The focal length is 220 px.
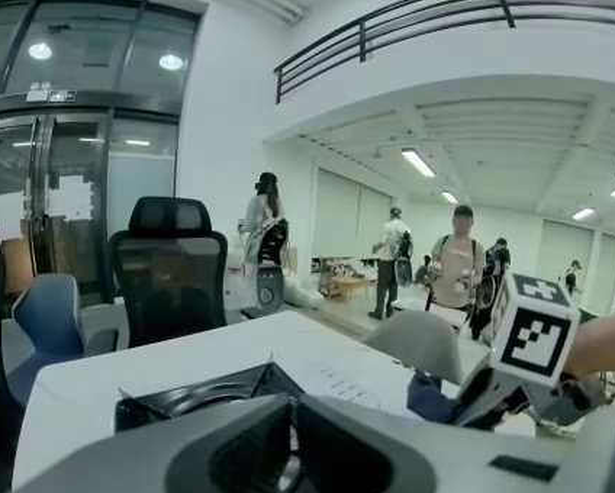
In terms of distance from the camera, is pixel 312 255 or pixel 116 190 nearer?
pixel 116 190

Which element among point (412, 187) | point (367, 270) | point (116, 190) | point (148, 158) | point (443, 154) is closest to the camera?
point (116, 190)

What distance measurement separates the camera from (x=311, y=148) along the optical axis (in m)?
3.972

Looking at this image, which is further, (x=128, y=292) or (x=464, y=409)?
(x=128, y=292)

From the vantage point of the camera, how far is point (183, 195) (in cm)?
262.1

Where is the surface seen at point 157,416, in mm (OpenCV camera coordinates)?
(-146, 159, 142)

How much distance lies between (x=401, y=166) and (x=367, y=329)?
3.573m

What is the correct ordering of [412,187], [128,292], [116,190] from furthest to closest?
[412,187] > [116,190] > [128,292]

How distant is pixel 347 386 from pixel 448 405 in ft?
0.424

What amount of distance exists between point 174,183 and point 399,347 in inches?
125.39

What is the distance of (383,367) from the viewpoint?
1.378 ft

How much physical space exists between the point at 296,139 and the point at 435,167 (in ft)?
8.878

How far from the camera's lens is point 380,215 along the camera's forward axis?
5921 mm

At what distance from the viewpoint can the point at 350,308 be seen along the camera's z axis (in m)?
3.557

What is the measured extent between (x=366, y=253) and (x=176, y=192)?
14.848 feet

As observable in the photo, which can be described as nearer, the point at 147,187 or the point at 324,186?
the point at 147,187

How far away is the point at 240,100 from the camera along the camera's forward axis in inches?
116.77

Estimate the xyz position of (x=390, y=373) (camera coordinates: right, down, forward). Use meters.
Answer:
(0.182, 0.263, 0.399)

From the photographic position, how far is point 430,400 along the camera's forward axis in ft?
0.661

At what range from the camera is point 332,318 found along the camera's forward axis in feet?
9.882

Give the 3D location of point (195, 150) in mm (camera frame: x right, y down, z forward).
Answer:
(-1448, -1325, 2659)

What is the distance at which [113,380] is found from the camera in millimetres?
261

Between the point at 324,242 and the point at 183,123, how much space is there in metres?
3.208
